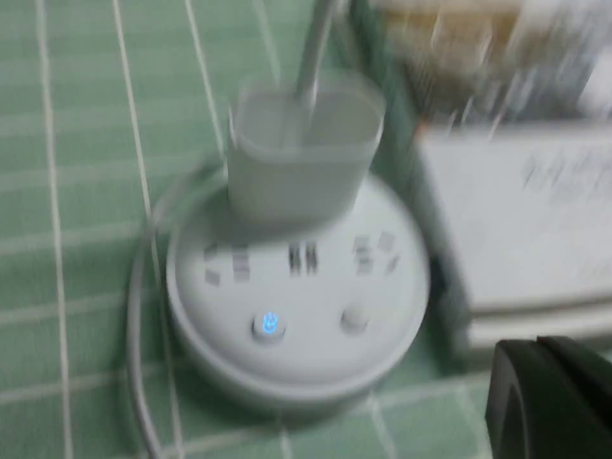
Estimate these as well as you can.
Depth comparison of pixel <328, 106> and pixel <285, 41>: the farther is pixel <285, 41>.
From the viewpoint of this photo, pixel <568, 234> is 322 millimeters away.
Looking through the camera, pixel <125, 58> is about 388 millimeters away.
